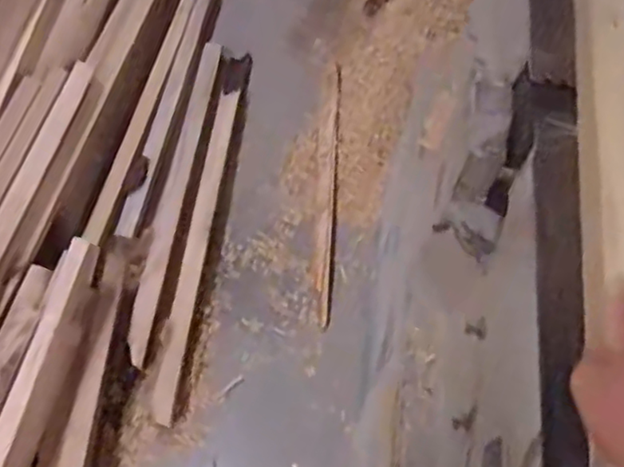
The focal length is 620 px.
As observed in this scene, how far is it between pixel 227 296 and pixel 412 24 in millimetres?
836

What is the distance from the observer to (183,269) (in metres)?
1.354

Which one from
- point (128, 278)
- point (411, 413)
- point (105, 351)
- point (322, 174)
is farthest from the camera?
point (322, 174)

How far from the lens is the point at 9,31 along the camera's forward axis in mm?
1586

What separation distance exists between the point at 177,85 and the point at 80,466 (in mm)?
912

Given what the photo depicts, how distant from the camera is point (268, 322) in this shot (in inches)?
52.68

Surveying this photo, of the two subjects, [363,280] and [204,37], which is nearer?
[363,280]

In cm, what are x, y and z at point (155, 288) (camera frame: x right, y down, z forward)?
(-33.3, 11.6, 132.3)

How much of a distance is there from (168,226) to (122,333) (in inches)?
10.46

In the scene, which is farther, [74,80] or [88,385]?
[74,80]

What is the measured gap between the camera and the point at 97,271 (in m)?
1.294

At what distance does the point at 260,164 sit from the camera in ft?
4.993

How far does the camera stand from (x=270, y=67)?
1.679 metres

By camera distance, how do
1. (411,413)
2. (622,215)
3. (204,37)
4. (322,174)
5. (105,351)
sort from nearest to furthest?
1. (622,215)
2. (411,413)
3. (105,351)
4. (322,174)
5. (204,37)

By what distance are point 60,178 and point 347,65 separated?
0.788 m

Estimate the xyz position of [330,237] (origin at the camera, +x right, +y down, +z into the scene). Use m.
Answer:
(0.044, 0.008, 1.446)

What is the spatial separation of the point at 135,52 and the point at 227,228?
526 mm

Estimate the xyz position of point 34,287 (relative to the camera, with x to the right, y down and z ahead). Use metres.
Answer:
(-0.543, 0.106, 1.220)

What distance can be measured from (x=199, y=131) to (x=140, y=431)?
718 millimetres

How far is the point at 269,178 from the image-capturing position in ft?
4.934

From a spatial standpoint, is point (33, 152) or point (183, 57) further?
point (183, 57)

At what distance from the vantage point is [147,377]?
123.6 centimetres

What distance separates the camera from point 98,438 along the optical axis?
116.1 cm
